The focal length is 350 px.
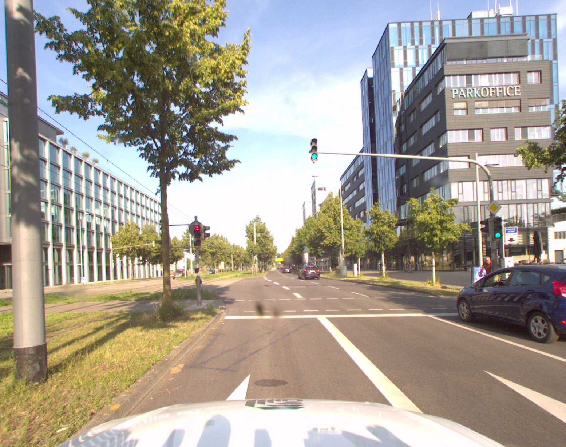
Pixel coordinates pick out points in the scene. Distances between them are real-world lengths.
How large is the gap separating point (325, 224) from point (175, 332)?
38.3 metres

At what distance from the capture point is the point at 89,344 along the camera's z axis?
6.28 m

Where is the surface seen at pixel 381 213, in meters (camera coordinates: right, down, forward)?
(7.62, -0.64, 28.23)

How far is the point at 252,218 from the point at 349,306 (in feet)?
180

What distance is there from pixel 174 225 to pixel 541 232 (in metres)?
42.2

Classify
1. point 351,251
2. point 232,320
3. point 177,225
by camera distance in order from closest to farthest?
point 232,320, point 177,225, point 351,251

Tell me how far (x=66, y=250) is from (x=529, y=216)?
77.2m

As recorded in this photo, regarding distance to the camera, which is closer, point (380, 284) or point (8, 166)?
point (8, 166)

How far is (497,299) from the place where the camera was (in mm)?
7872

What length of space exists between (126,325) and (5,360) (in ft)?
10.8

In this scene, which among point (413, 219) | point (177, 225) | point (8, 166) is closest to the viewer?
point (8, 166)

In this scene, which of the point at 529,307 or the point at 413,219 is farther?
the point at 413,219

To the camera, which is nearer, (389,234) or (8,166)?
(8,166)

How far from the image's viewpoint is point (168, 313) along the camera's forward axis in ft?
30.3

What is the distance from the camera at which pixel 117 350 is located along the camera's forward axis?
565 centimetres

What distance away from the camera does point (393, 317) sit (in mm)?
9656

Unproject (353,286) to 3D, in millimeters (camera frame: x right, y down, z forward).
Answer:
(4795, 4309, 24141)

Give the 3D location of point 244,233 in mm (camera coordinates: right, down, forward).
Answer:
(-6852, 1854, 60672)

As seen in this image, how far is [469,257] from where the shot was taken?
5818 centimetres

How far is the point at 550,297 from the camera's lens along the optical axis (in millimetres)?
6515

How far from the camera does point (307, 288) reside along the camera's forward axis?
76.1 ft

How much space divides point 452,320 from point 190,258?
54755 millimetres

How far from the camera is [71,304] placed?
15169 mm
